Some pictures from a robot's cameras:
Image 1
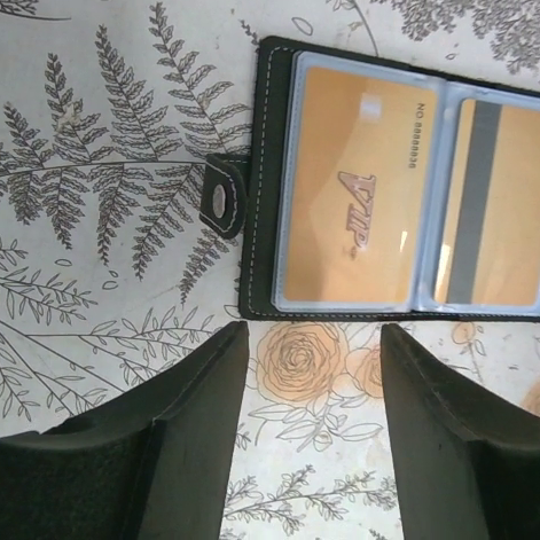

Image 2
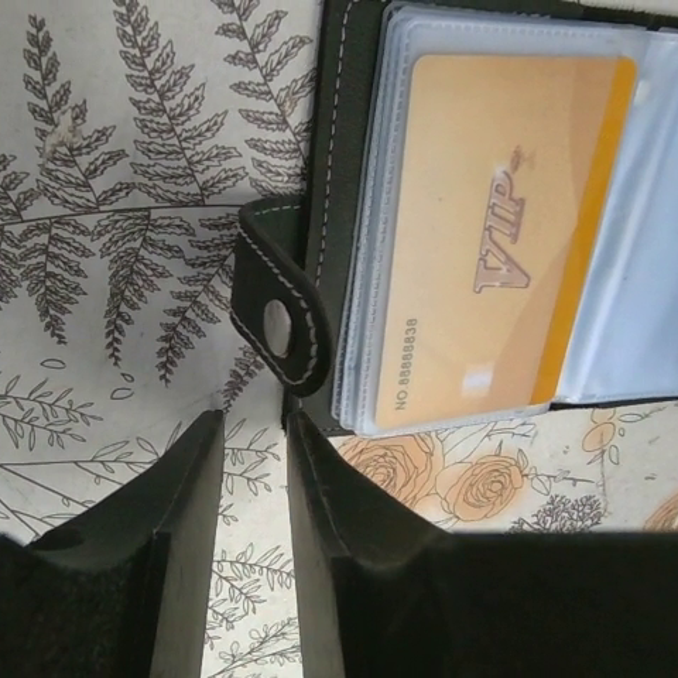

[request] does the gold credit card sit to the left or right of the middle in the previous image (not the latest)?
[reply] right
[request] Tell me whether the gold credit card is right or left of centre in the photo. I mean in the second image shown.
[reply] right
